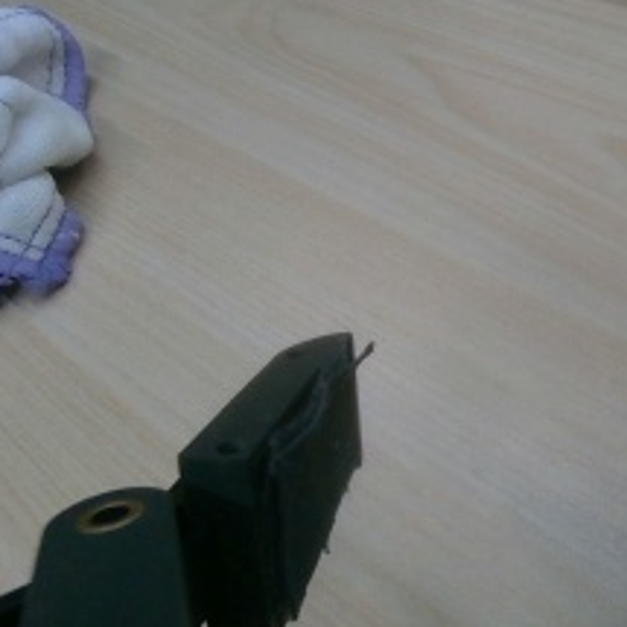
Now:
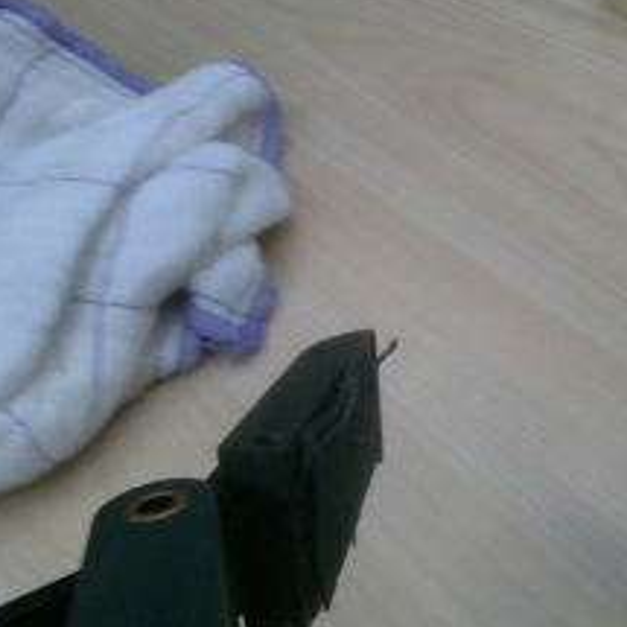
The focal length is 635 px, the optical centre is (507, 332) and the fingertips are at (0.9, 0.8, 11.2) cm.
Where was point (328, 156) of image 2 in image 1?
[139, 94]
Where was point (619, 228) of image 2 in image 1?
[435, 133]
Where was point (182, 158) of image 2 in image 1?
out of view
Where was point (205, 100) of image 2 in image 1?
out of view
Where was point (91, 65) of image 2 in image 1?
out of view
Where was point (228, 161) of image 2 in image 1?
[3, 93]
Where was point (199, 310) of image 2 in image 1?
out of view
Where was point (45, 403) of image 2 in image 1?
out of view
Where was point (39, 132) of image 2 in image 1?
out of view
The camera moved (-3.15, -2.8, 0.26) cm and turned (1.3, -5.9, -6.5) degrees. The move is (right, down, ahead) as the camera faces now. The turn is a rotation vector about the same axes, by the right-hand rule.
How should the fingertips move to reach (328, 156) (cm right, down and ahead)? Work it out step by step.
Match in image 1: (139, 94)
Lens distortion: small
Without the rotation = (139, 94) rotated by (-1.3, 5.9, 6.5) degrees = (250, 87)
Shift in x = 250 - 328 = -78 px
Pixels from centre = 250 - 507 = -257 px
Depth = (focal length * move right - pixels from centre * move ahead) / shift = (635 * (-3.15) - (-257) * 0.26) / (-78) = (-2000.25 - (-66.82)) / (-78) = -1933.43 / (-78) = 24.8 cm
Right of the camera = (x - centre x) * depth / focal length = (328 - 507) * 24.8 / 635 = -7.0 cm
Down from the camera = (y - centre y) * depth / focal length = (156 - 332) * 24.8 / 635 = -6.9 cm
From the fingertips = (right, down, depth) - fingertips = (-7.0, -6.9, 24.8) - (0.9, 0.8, 11.2) = (-7.9, -7.7, 13.6) cm
Between the fingers? no
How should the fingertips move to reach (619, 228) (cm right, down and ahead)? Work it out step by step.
Match in image 1: (435, 133)
Lens distortion: small
Without the rotation = (435, 133) rotated by (-1.3, 5.9, 6.5) degrees = (523, 146)
Shift in x = 523 - 619 = -96 px
Pixels from centre = 523 - 507 = 16 px
Depth = (focal length * move right - pixels from centre * move ahead) / shift = (635 * (-3.15) - 16 * 0.26) / (-96) = (-2000.25 - 4.16) / (-96) = -2004.41 / (-96) = 20.9 cm
Right of the camera = (x - centre x) * depth / focal length = (619 - 507) * 20.9 / 635 = 3.7 cm
Down from the camera = (y - centre y) * depth / focal length = (228 - 332) * 20.9 / 635 = -3.4 cm
From the fingertips = (right, down, depth) - fingertips = (3.7, -3.4, 20.9) - (0.9, 0.8, 11.2) = (2.8, -4.2, 9.7) cm
Between the fingers? no
